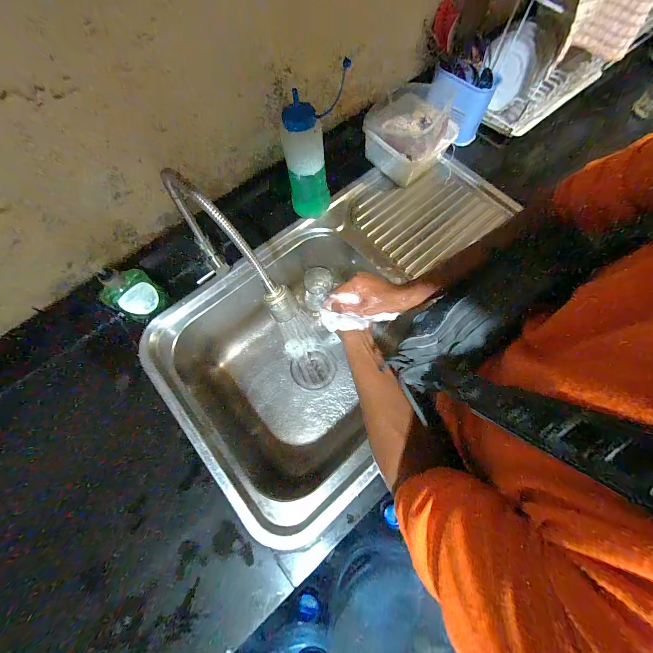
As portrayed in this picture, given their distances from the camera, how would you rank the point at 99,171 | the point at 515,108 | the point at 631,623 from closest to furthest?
the point at 631,623, the point at 99,171, the point at 515,108

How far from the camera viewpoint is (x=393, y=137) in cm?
62.0

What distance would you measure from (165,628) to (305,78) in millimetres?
885

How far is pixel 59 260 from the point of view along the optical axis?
0.450m

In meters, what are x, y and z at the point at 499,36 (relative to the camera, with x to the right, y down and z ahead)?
(0.405, -0.679, 0.677)

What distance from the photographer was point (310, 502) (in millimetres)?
484

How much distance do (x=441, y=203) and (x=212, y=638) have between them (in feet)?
2.957

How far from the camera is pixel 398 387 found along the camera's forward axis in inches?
15.46

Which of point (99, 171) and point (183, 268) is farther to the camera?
point (183, 268)

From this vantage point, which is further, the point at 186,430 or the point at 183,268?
the point at 183,268

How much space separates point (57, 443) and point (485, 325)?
0.640 m

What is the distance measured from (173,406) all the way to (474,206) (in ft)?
2.569

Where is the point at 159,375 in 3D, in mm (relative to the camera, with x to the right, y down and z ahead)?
(-313, 92, 543)

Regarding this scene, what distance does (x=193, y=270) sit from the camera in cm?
61.0

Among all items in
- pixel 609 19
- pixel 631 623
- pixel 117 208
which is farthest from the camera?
pixel 609 19

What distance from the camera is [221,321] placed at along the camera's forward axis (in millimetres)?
741

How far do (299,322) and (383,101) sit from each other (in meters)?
0.564

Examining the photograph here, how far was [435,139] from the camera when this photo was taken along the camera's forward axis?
622mm

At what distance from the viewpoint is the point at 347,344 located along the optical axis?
1.482ft

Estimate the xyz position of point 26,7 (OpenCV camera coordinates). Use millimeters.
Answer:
(-277, -294, 267)

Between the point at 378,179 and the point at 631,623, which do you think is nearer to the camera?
the point at 631,623

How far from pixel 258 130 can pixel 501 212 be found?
56.3cm

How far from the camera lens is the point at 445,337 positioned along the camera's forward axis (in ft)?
1.132
